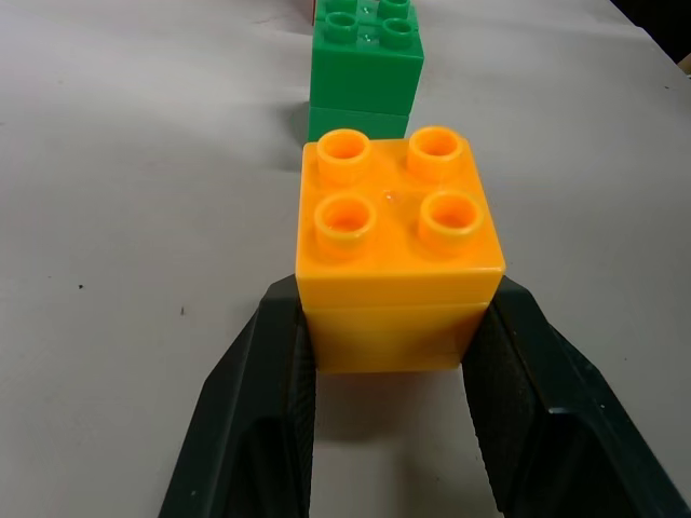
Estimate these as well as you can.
Let me know the depth of the green cube at pixel (x=365, y=65). A rough figure will do.

115 millimetres

how wide the green cube at pixel (x=365, y=65) is? A rough figure will do.

29 millimetres

